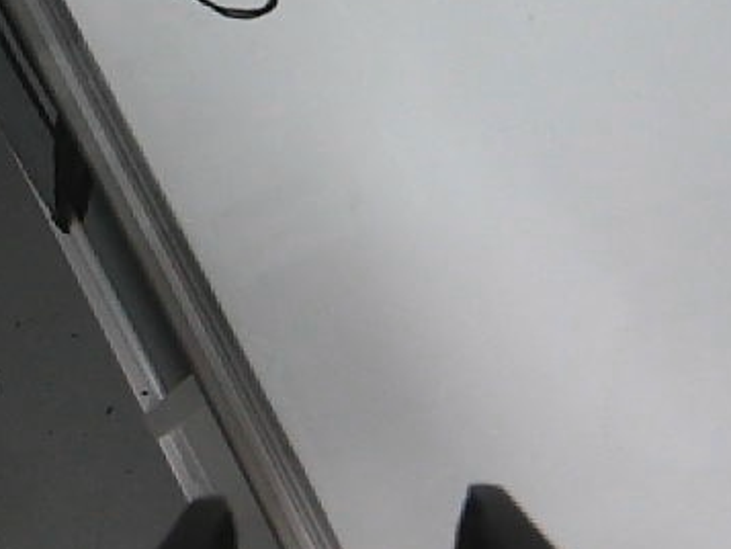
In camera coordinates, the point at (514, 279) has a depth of 27.0 centimetres.
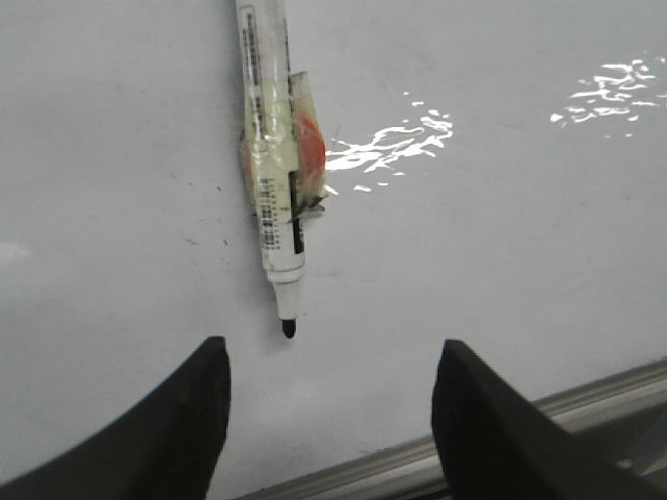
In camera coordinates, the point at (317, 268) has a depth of 20.0 centimetres.
